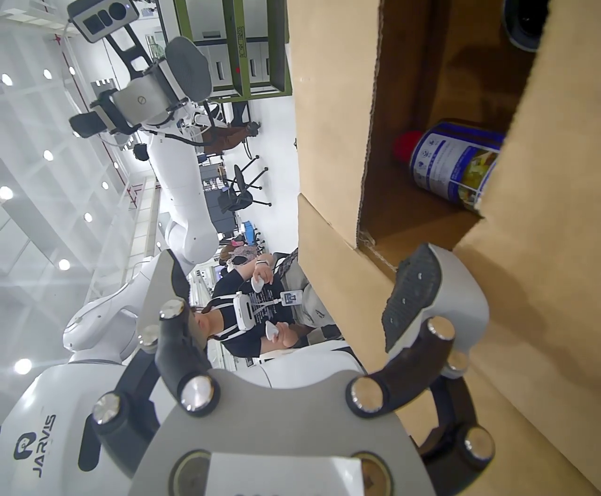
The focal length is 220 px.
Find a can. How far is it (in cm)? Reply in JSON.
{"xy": [453, 159], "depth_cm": 17.1}
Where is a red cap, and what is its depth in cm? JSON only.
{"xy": [405, 143], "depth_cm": 23.0}
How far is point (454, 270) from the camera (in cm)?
7.9
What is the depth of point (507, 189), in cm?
6.9
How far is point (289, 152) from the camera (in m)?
2.224
